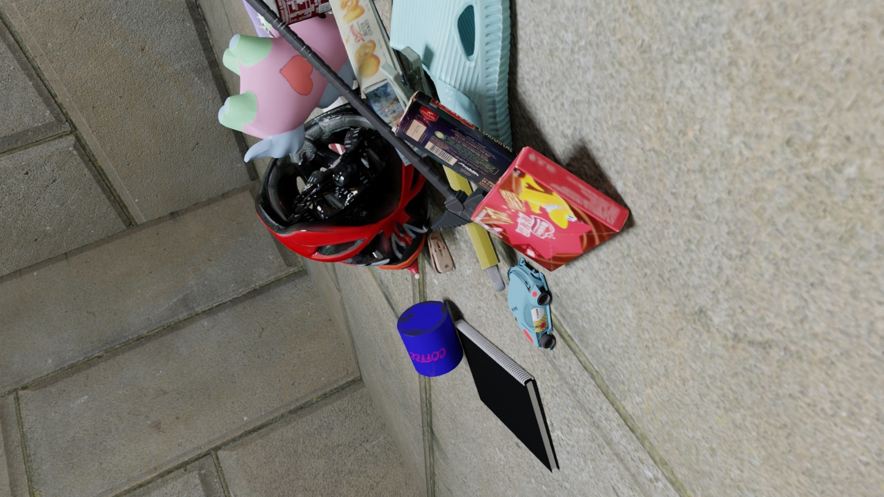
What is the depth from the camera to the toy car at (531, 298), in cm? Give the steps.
Edges: (525, 258), (533, 344)
True size across the view ≈ 9.0 cm
Apparent size = sqrt((533 - 525)^2 + (344 - 258)^2) = 86 px
Focal length ≈ 630 px
Distance = focal length * true size / apparent size = 630 * 9.0 / 86 = 65.9 cm
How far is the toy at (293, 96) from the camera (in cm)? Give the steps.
Edges: (292, 24), (291, 154)
True size across the view ≈ 16.1 cm
Apparent size = sqrt((292 - 291)^2 + (154 - 24)^2) = 130 px
Distance = focal length * true size / apparent size = 630 * 16.1 / 130 = 78.0 cm
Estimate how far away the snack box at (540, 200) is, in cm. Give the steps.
Edges: (511, 163), (619, 231)
True size across the view ≈ 10.2 cm
Apparent size = sqrt((619 - 511)^2 + (231 - 163)^2) = 128 px
Distance = focal length * true size / apparent size = 630 * 10.2 / 128 = 50.2 cm
